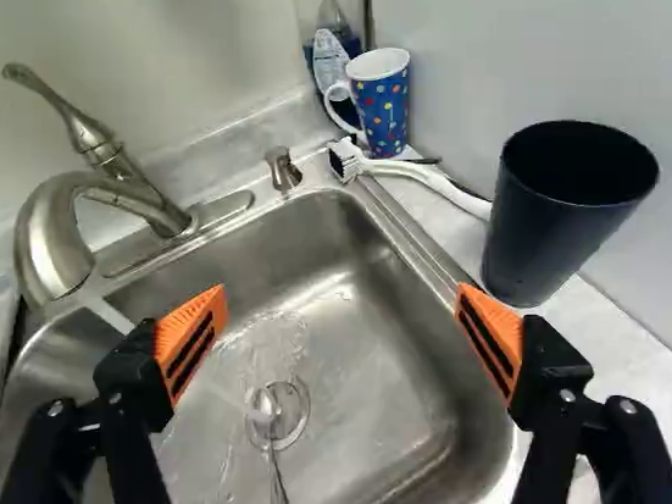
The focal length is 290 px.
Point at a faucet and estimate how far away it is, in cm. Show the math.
Pixel: (284, 172)
Endpoints: (271, 150), (292, 187)
Span in the image = sqrt((292 - 271)**2 + (187 - 150)**2) = 43 px
Actual span ~ 6.8 cm
Distance from the camera = focal length * actual span / span in the image = 290 * 6.8 / 43 = 45.9 cm
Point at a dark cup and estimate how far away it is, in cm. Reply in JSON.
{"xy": [575, 178], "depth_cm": 23.3}
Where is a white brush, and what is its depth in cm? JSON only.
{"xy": [349, 162], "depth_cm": 44.1}
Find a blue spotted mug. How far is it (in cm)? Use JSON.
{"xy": [377, 75], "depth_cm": 37.5}
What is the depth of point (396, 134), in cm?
45.4
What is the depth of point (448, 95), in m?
0.371
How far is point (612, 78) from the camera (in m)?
0.206
